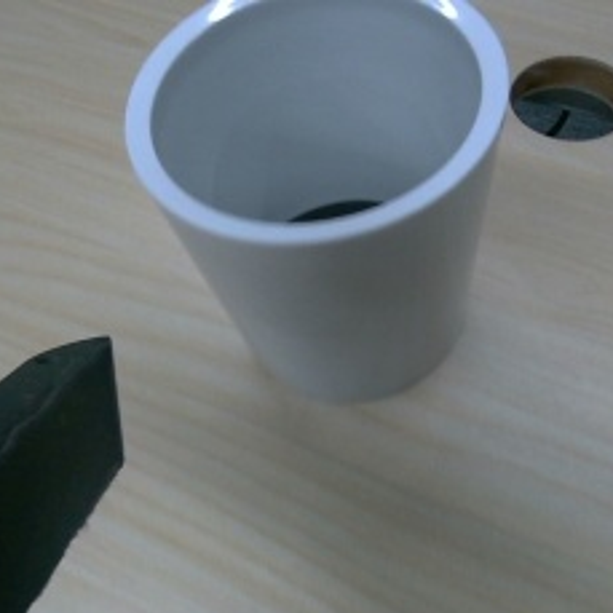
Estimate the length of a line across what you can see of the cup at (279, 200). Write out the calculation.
Real size ≈ 7.0 cm
Edges: (156, 200), (483, 200)
Apparent size = 483 − 156 = 327 px
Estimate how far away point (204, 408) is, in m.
0.20
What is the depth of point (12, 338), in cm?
22.4
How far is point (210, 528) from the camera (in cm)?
18.1
